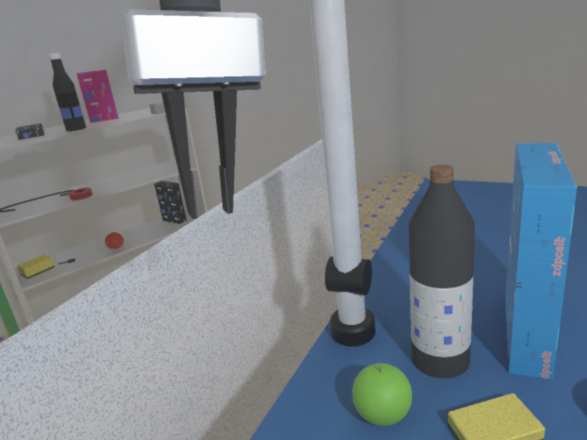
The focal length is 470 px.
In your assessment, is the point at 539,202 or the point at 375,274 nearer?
the point at 539,202

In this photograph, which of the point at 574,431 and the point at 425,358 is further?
the point at 425,358

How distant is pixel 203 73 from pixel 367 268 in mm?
489

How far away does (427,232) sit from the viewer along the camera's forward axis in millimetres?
604

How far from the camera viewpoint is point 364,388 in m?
0.603

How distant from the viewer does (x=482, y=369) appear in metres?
0.691

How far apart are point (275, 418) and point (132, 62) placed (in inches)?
20.40

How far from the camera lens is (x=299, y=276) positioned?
50.53 inches

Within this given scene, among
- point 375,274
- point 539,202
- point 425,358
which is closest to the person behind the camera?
point 539,202

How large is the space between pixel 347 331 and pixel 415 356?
11.4 centimetres

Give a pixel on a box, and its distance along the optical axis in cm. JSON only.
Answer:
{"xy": [537, 257], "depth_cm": 59.2}

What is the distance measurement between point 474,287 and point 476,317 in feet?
0.332

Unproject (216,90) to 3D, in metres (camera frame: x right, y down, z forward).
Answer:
(-0.057, -0.097, 0.353)

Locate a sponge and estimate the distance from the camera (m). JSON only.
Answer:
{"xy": [495, 428], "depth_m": 0.565}

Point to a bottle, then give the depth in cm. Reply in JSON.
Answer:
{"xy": [441, 278], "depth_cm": 62.0}

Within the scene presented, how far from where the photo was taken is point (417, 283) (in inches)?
25.49

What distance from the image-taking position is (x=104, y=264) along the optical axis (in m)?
2.739

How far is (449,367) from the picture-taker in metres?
0.676

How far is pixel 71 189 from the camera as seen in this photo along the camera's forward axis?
66.43 inches

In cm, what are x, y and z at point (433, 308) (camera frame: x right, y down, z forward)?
(19.4, 12.2, 64.3)
